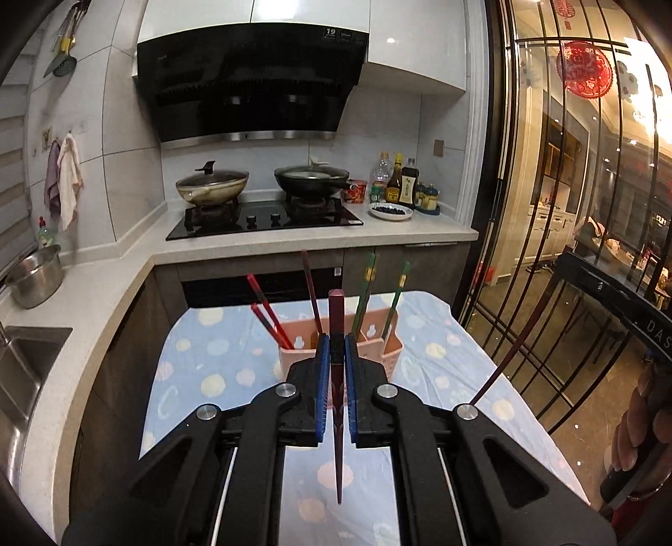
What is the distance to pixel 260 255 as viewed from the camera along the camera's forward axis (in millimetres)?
824

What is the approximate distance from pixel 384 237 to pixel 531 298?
7.041 feet

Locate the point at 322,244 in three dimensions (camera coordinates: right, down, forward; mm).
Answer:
(-48, -95, 864)

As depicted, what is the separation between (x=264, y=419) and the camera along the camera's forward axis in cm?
6.1

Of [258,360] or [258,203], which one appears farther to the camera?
[258,203]

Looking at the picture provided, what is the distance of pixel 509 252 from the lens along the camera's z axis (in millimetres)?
2074

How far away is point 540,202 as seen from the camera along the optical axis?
221.7 centimetres

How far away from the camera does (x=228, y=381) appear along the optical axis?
0.399 metres

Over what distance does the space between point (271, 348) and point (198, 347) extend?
0.514ft

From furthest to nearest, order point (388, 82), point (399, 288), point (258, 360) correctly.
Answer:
1. point (388, 82)
2. point (258, 360)
3. point (399, 288)

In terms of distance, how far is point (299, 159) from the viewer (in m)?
1.245

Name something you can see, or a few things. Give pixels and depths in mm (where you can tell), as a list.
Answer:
- cloth-covered table (235, 361): 441 mm
- pink utensil holder (294, 357)

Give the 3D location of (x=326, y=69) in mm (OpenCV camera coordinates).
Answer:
(-37, -777, 768)

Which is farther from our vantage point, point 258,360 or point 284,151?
point 284,151

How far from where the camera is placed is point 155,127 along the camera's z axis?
0.849m

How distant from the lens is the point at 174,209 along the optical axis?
3.682 ft

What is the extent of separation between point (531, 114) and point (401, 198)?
1607mm

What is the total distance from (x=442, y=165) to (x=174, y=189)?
4.640 ft
